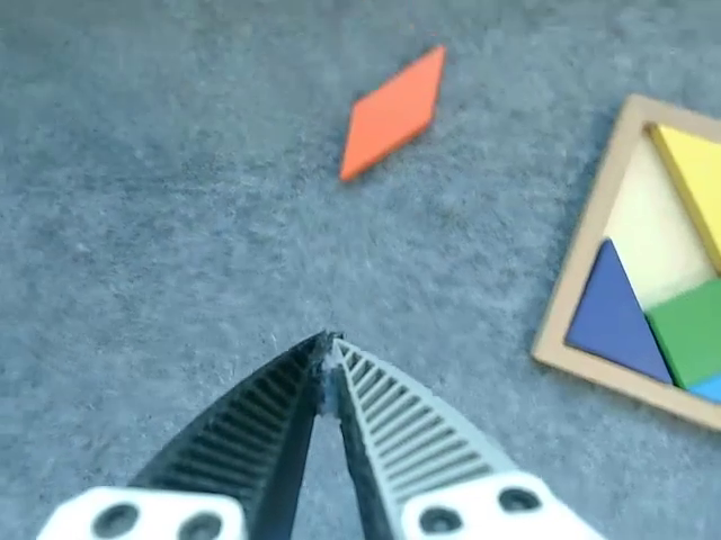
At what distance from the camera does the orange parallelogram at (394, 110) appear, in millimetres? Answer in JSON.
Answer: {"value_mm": 231}
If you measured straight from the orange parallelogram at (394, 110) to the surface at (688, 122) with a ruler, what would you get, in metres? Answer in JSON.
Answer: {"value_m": 0.125}
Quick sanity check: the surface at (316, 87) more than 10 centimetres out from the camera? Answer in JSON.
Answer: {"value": true}
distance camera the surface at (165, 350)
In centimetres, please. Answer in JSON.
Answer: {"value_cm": 25.1}
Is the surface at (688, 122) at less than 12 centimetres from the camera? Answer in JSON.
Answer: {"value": false}
